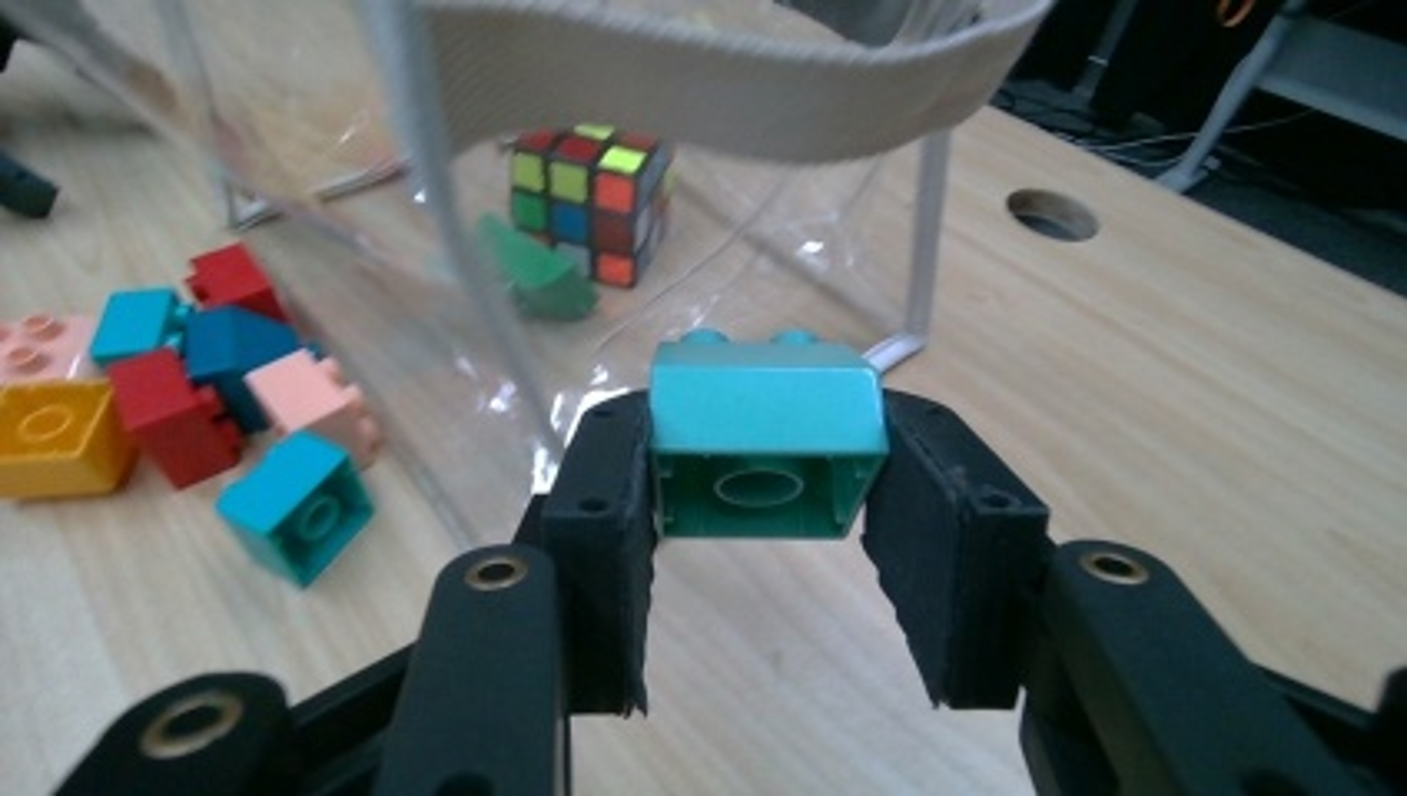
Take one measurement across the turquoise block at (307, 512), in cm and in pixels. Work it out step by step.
Physical size ≈ 3.6 cm
Endpoints: (260, 465), (344, 550)
Size in the image = √((344 - 260)² + (550 - 465)²) = 120 px
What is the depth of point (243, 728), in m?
0.053
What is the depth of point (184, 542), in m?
0.220
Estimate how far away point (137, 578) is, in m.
0.212
